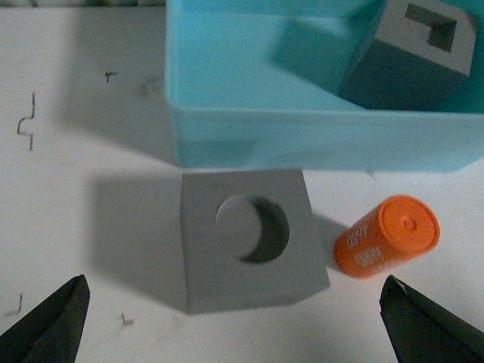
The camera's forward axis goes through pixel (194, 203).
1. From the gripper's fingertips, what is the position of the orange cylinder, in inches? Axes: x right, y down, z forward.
5.3, -0.1, 5.9
